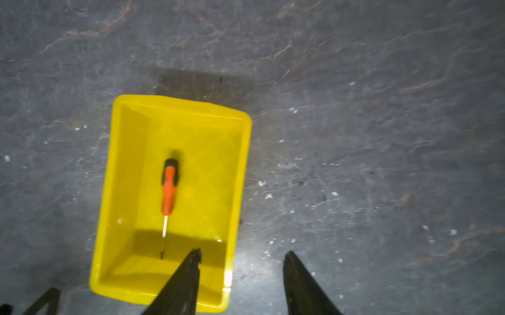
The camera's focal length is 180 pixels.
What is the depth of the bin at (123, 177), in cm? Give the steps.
True span ≈ 17.4 cm
Opposite edges: (102, 193), (240, 212)
Span in the image = √((240 - 102)² + (212 - 193)²) = 139 px
Depth = focal length · true span / span in the image = 180 · 17.4 / 139 = 22.5 cm
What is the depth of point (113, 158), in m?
0.22
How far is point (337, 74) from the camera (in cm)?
30.0
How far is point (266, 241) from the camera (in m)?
0.30
